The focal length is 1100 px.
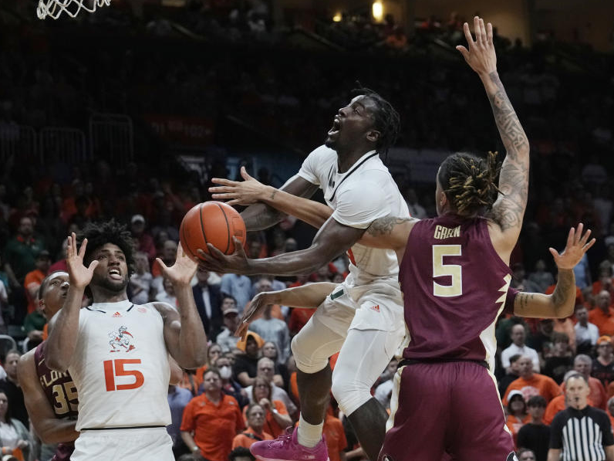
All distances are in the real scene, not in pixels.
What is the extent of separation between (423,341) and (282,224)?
10776mm

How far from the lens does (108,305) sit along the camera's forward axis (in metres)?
5.73

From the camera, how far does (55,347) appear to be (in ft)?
17.5

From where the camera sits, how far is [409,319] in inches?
205

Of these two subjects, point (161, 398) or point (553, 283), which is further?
point (553, 283)

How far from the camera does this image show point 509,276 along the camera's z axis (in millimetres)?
5234

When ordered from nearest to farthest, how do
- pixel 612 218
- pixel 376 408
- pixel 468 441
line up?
pixel 468 441 → pixel 376 408 → pixel 612 218

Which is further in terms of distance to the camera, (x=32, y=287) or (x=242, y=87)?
(x=242, y=87)

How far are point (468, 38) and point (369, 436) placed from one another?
2201mm

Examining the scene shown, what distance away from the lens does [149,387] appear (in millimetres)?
5542

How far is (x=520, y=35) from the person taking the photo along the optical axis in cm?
2859

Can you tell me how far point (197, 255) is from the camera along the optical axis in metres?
5.46

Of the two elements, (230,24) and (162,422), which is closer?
(162,422)

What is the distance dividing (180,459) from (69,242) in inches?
178

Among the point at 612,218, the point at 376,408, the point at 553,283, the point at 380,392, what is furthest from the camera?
the point at 612,218

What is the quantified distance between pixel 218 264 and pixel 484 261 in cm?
128

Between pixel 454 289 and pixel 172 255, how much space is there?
869 centimetres

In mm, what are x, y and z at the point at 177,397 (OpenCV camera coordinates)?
(-1315, 1696, 11155)

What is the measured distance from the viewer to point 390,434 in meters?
5.13

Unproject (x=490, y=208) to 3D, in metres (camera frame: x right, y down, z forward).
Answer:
(0.90, -0.11, 5.35)

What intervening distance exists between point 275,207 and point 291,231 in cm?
986

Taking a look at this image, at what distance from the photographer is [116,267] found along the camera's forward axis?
5.78 meters

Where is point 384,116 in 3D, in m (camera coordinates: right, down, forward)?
(0.44, -0.65, 6.25)
